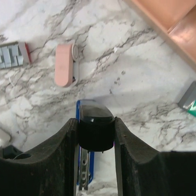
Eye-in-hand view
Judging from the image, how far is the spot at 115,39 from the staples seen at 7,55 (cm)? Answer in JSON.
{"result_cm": 18.2}
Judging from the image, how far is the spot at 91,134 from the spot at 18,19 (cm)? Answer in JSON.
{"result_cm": 26.2}
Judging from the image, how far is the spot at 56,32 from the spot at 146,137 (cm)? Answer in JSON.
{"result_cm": 22.1}
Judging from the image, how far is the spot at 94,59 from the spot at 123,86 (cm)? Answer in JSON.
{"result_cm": 6.2}
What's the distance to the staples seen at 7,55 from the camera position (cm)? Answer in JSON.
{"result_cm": 29.9}
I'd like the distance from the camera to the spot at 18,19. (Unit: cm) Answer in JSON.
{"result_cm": 29.5}
